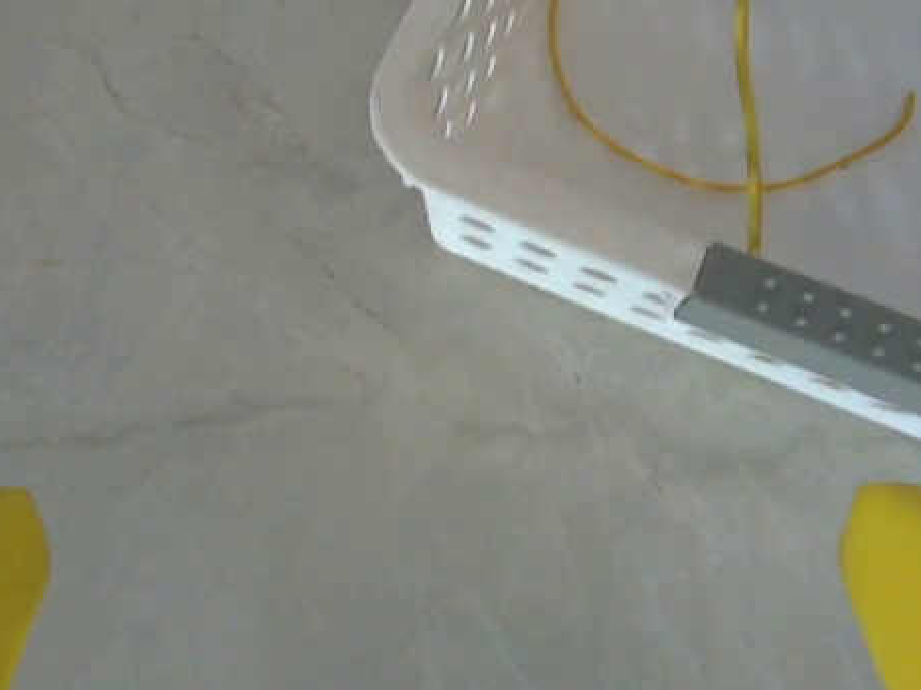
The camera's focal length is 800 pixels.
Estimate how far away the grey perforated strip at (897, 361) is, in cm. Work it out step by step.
True size ≈ 1.5 cm
Opposite edges: (883, 401), (914, 318)
Size in pixels = √((914 - 883)² + (401 - 318)²) = 89 px
Distance from the camera = focal length · true size / size in pixels = 800 · 1.5 / 89 = 13.5 cm
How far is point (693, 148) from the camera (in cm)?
22.6
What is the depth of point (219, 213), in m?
0.224
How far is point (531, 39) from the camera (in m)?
0.236
